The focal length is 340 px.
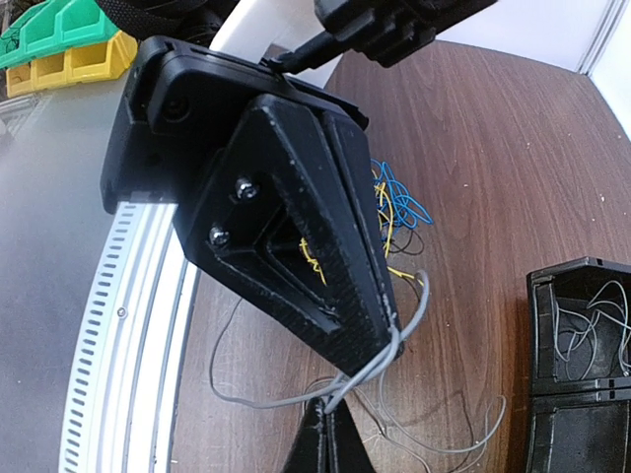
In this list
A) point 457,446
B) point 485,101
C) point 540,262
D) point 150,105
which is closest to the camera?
point 150,105

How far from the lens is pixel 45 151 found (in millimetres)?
415

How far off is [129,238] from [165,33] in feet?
0.887

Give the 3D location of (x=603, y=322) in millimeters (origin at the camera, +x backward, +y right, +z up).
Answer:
(-280, 327, -102)

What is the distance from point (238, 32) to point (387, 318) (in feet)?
0.322

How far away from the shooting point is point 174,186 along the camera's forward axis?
104mm

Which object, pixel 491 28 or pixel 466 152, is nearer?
pixel 466 152

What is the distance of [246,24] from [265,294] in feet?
0.282

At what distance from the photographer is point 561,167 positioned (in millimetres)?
390

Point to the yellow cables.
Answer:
(386, 222)

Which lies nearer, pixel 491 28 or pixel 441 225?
pixel 441 225

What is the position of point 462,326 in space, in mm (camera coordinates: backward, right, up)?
(-292, 136, -88)

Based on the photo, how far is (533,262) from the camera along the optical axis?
0.322 meters

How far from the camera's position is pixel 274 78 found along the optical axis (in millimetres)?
102

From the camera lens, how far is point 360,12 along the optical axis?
75mm

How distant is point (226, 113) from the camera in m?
0.085

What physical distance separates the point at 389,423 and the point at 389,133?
33.4cm

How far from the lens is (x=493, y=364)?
10.72 inches
